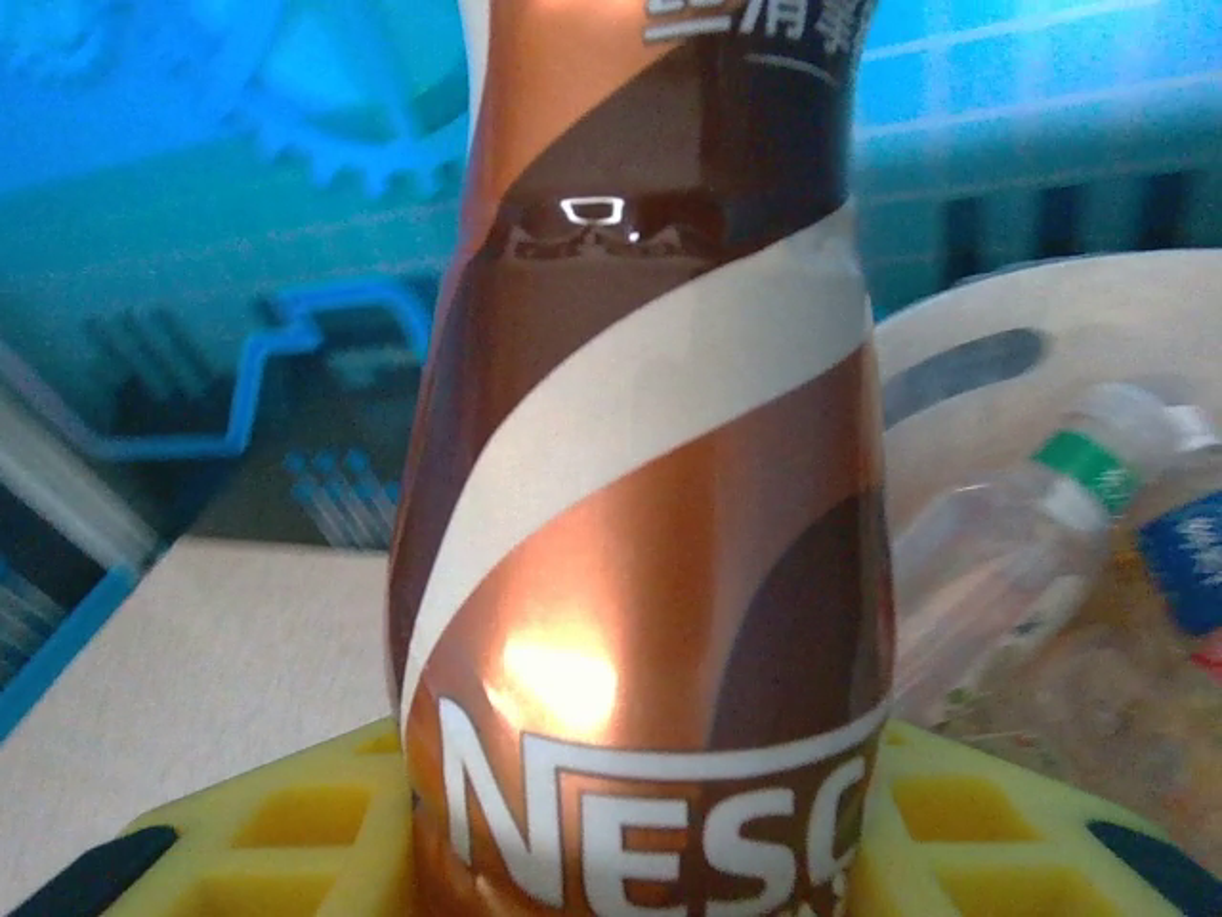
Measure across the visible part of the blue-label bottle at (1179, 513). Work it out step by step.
True span ≈ 9.2 cm
Edges: (1179, 407), (1179, 629)
Span in pixels = 629 - 407 = 222 px
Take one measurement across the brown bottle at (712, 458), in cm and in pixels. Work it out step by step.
True span ≈ 4.2 cm
Edges: (409, 458), (881, 458)
Span in pixels = 881 - 409 = 472 px
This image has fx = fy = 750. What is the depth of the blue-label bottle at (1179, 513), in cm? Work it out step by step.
Depth = focal length * true span / span in pixels = 750 * 9.2 / 222 = 31.1 cm
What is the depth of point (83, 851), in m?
0.595
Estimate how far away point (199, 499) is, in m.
0.793
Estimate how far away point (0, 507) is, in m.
0.781
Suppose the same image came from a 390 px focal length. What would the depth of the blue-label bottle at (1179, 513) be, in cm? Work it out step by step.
Depth = focal length * true span / span in pixels = 390 * 9.2 / 222 = 16.2 cm
